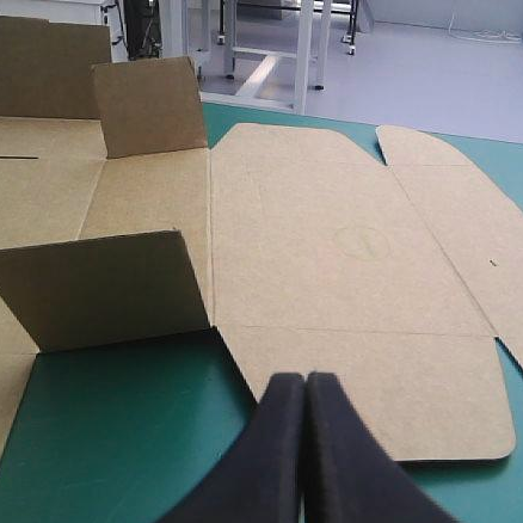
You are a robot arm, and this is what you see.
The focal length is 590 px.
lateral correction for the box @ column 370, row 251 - right
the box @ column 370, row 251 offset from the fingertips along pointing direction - 32.7 centimetres
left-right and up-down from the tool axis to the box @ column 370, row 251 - right: 5.5 centimetres; down: 8.3 centimetres
